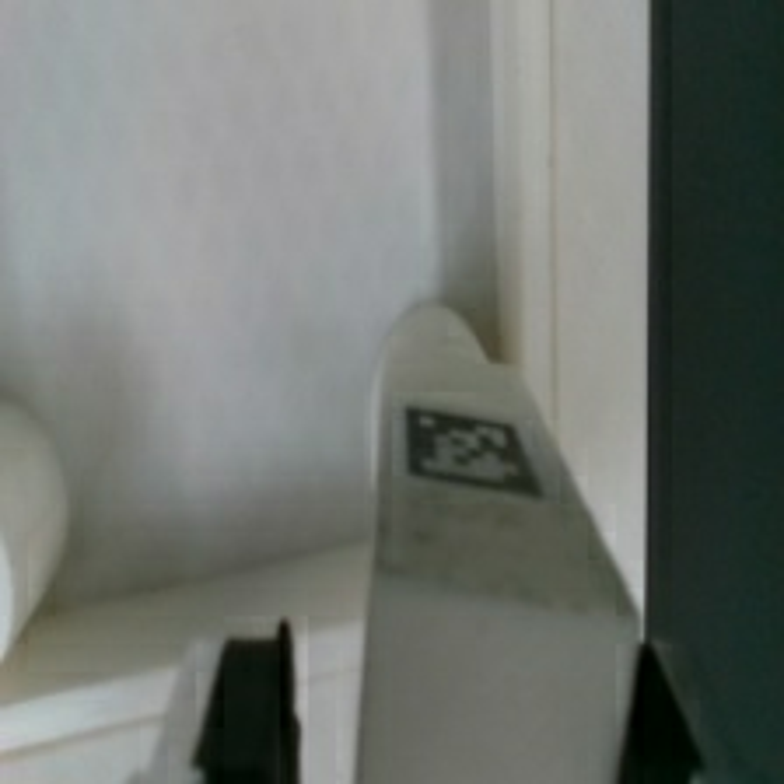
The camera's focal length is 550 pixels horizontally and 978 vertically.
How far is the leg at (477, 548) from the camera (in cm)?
6.8
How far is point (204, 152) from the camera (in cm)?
13.6
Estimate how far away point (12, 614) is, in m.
0.12
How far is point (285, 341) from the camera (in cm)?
14.4
